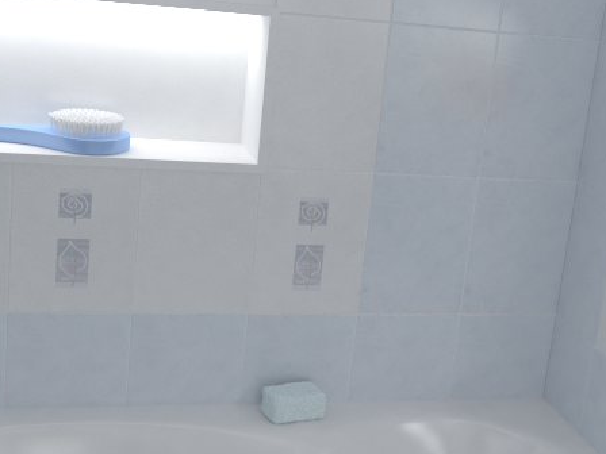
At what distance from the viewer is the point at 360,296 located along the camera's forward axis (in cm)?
274

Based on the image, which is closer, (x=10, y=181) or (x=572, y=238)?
(x=10, y=181)

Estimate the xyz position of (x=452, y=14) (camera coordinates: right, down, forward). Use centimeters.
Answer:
(33, -46, 259)

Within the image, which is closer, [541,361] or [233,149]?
[233,149]

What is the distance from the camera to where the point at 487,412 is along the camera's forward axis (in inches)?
111

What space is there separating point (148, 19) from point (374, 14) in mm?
494

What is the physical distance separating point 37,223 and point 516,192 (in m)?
1.06

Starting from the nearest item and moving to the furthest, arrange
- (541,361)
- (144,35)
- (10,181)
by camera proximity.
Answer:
1. (10,181)
2. (144,35)
3. (541,361)

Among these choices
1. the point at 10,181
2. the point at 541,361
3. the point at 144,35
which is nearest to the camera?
the point at 10,181

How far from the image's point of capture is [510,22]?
263cm

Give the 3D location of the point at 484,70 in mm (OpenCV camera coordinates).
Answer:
(405, -349, 2650)

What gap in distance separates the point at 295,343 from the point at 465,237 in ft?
1.51

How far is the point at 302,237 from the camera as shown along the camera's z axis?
8.75ft

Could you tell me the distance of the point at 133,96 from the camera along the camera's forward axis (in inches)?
106

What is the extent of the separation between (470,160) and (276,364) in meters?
0.64

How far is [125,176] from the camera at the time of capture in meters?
2.54

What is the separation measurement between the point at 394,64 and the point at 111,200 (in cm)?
67

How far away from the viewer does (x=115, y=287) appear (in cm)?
260

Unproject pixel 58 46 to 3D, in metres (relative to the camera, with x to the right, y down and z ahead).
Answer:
(-0.52, -0.39, 2.62)

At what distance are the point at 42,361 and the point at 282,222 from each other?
1.92 ft

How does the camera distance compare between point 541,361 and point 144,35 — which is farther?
point 541,361

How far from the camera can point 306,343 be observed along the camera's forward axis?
108 inches

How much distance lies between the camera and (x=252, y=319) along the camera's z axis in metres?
2.69
